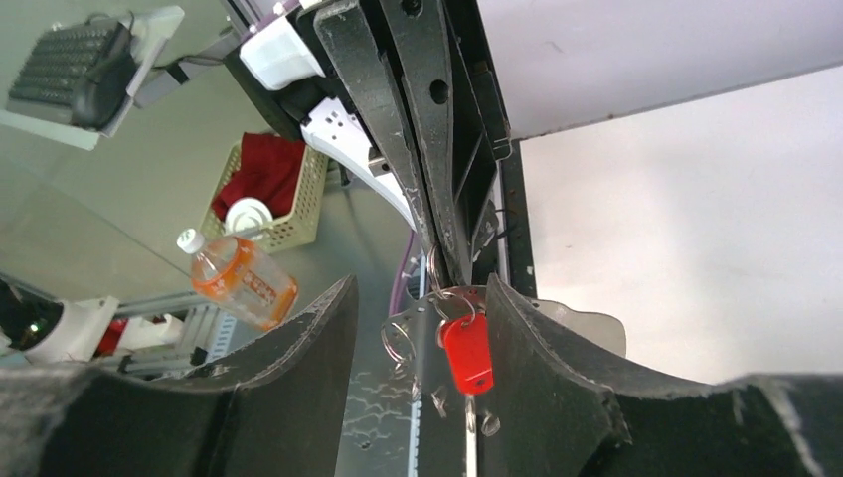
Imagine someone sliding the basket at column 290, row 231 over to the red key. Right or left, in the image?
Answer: right
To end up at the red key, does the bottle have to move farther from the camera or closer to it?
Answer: closer
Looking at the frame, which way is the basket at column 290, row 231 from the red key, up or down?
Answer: up
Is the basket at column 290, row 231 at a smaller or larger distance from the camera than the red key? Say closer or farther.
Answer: farther
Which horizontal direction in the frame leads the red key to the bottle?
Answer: left
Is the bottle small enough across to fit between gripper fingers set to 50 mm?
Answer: no
